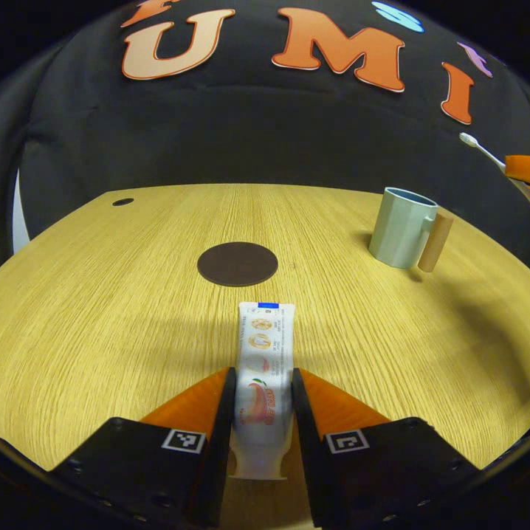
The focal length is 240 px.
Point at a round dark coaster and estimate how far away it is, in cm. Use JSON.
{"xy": [237, 263], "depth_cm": 28.3}
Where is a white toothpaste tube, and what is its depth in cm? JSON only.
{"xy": [263, 355], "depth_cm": 13.7}
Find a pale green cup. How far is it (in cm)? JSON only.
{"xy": [402, 227], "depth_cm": 26.1}
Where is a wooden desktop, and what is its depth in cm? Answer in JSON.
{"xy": [100, 310], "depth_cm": 20.0}
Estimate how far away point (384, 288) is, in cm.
25.6
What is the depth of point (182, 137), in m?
0.486
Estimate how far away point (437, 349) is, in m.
0.174
